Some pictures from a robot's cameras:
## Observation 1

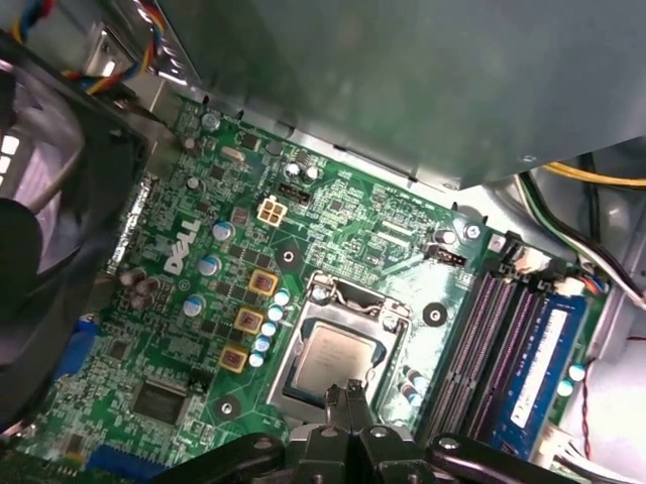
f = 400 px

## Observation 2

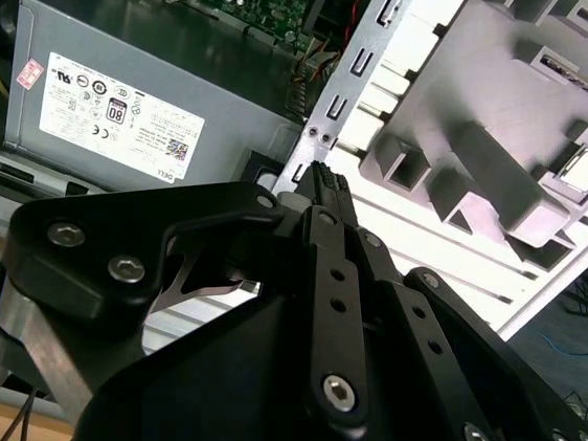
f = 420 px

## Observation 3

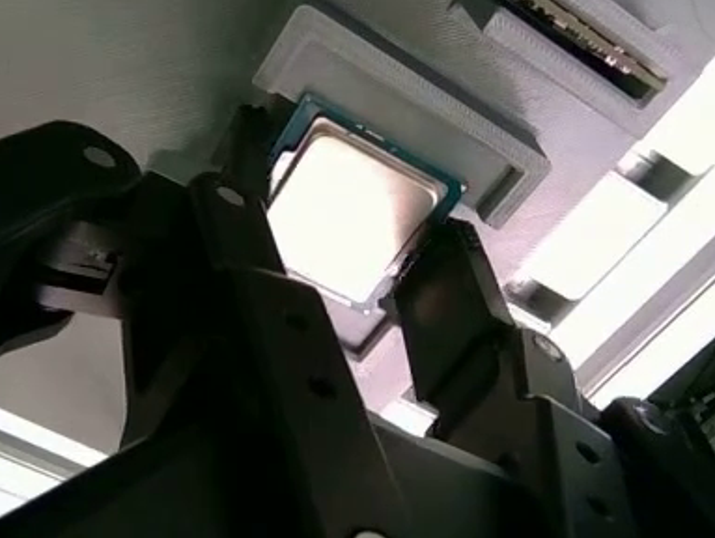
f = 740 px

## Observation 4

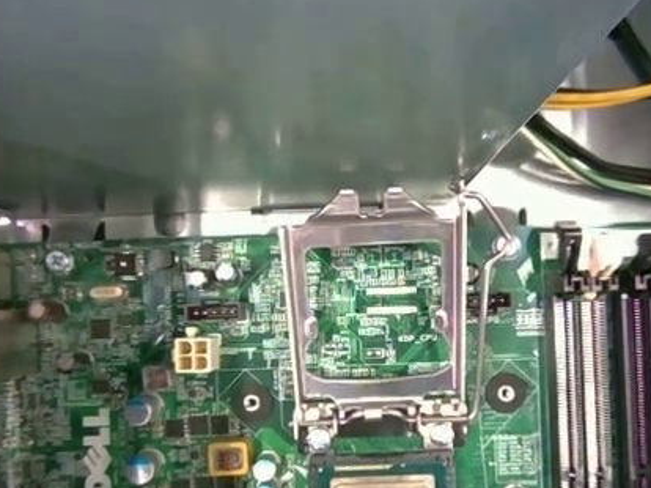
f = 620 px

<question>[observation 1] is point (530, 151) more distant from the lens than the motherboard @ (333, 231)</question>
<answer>No.</answer>
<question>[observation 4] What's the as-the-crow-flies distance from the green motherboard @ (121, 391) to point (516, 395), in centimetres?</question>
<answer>11.7 cm.</answer>
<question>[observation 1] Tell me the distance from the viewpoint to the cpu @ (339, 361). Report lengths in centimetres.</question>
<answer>18.3 cm.</answer>
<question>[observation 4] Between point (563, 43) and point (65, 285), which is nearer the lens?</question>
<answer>Point (563, 43).</answer>
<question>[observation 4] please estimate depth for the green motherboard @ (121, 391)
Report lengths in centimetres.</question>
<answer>18.4 cm.</answer>
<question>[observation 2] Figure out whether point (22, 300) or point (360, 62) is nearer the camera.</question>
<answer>Point (22, 300).</answer>
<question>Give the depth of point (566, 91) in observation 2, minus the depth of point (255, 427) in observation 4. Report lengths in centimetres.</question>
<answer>15.8 cm.</answer>
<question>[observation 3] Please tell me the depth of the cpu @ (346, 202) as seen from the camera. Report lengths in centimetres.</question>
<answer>14.5 cm.</answer>
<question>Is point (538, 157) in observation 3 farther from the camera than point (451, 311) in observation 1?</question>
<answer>No.</answer>
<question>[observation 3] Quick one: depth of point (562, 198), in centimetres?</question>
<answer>16.3 cm.</answer>
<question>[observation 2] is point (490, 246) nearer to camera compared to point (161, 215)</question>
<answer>No.</answer>
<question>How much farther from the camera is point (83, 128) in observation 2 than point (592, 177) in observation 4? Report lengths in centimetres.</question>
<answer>3.2 cm.</answer>
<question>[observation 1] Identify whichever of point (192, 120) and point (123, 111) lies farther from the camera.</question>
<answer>Point (192, 120).</answer>
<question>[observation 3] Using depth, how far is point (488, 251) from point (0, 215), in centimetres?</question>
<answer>11.1 cm.</answer>
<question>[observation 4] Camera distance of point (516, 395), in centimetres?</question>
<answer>18.0 cm.</answer>
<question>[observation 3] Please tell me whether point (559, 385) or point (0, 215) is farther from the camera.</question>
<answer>Point (559, 385).</answer>
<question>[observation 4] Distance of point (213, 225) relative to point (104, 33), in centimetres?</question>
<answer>12.0 cm.</answer>
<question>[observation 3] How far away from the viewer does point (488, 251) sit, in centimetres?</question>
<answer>16.9 cm.</answer>
